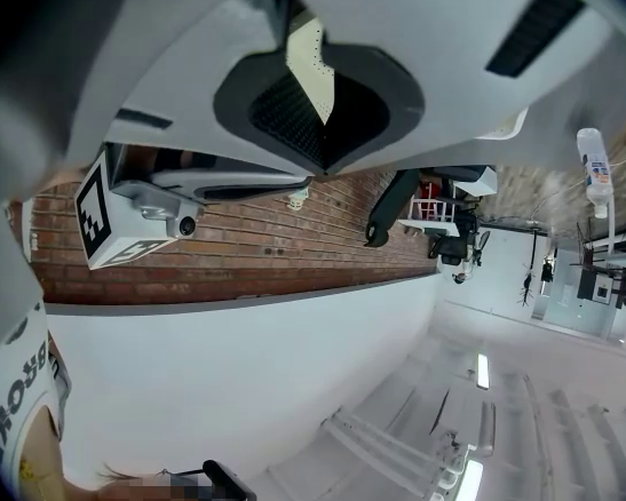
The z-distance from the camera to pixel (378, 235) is one thousand one hundred twenty-one millimetres.
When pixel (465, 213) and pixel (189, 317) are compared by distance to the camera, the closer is pixel (189, 317).
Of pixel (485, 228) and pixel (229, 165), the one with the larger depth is pixel (485, 228).
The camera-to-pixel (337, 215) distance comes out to one thousand one hundred sixty-eight millimetres.
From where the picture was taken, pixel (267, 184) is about one hundred fourteen millimetres away.
